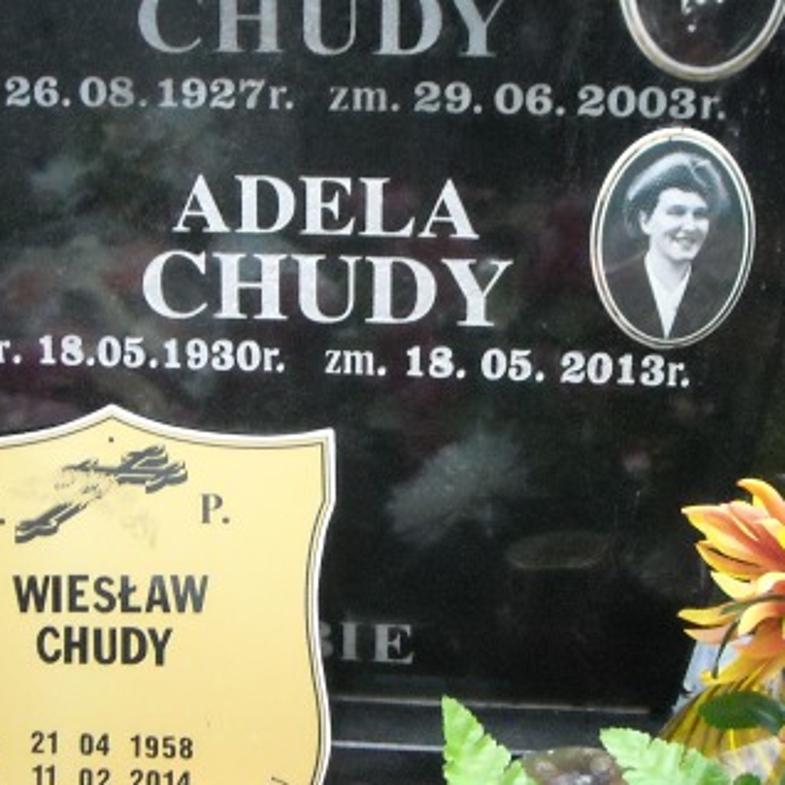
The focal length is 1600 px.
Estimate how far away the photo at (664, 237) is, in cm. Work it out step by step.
Edge pixels: (672, 130), (672, 344)
Physical span ~ 11.4 cm
Span in pixels = 344 - 130 = 214 px
Depth = focal length * physical span / span in pixels = 1600 * 11.4 / 214 = 85.2 cm
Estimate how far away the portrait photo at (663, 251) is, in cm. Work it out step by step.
Edge pixels: (672, 128), (672, 347)
Physical span ~ 11.7 cm
Span in pixels = 347 - 128 = 219 px
Depth = focal length * physical span / span in pixels = 1600 * 11.7 / 219 = 85.5 cm
